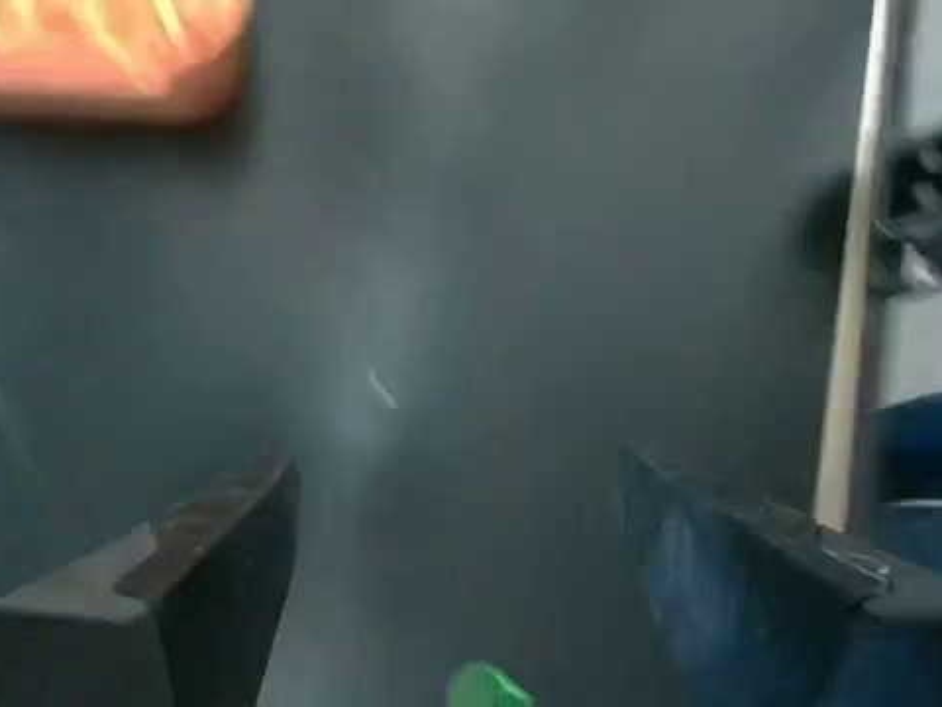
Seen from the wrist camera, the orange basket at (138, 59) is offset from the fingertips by 10.1 cm to the left.
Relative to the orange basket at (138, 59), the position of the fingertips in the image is lower.
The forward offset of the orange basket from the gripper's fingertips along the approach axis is 13.9 cm.
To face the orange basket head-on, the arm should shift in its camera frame up.
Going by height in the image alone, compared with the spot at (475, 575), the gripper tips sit higher.
